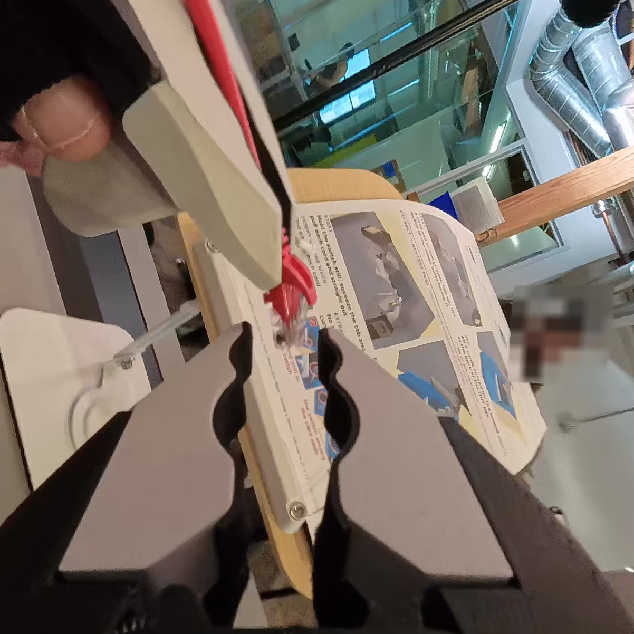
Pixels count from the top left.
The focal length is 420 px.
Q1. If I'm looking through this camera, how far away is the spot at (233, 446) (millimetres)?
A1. That's 735 millimetres.

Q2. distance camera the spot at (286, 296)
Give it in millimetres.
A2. I'd estimate 132 millimetres.

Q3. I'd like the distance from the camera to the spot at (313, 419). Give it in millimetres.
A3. Roughly 306 millimetres.

